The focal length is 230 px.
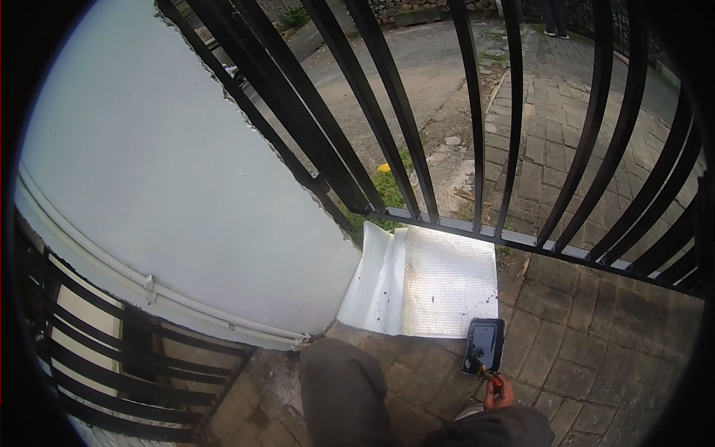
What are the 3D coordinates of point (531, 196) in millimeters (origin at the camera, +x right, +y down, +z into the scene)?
(671, -128, 730)

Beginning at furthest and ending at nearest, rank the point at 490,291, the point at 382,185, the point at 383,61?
the point at 382,185 > the point at 490,291 > the point at 383,61

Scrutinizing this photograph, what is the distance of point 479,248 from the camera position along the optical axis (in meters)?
0.712

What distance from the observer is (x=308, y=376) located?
0.329m

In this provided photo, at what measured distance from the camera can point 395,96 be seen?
0.336 metres

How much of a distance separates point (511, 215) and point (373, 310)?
0.617 m

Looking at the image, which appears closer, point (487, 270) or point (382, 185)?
point (487, 270)

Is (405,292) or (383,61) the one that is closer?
(383,61)

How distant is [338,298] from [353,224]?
0.328 meters

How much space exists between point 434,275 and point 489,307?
0.715 feet

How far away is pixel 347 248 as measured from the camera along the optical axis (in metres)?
0.732

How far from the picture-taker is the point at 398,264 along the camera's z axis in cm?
77.5

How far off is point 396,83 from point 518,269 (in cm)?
67.7

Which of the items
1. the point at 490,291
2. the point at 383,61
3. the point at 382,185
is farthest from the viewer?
the point at 382,185

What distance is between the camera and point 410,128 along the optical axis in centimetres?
41.3

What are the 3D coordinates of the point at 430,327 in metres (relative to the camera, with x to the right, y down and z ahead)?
(0.207, 0.305, 0.636)

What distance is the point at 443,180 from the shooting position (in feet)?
3.078

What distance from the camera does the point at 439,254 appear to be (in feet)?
2.472

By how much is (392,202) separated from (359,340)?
57.4 cm

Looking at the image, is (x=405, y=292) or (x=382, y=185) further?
(x=382, y=185)

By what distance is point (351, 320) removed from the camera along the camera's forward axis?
0.741 meters

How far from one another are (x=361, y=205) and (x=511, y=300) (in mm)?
617

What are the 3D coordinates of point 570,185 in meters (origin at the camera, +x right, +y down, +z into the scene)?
(0.380, -0.080, 0.285)
